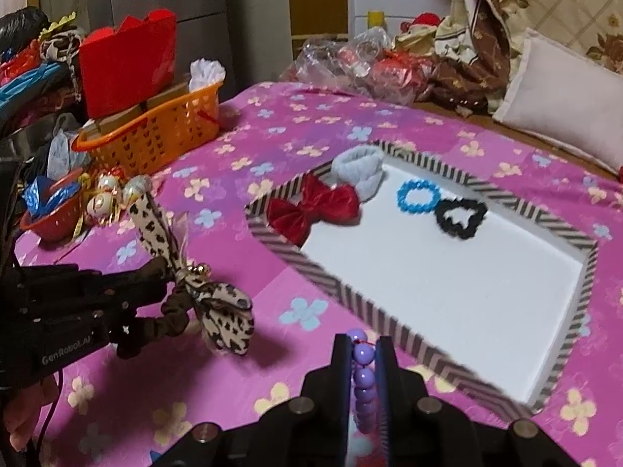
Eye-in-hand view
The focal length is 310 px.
With a dark bar growing down from the image's top, would the leopard-print bow seen at column 223, row 310 stay uncovered longer than the black scrunchie seen at column 443, row 207?
A. yes
B. no
A.
Would a line sliding down from the top of the photo reach the black scrunchie seen at column 443, row 207 before the leopard-print bow seen at column 223, row 310?
A. yes
B. no
A.
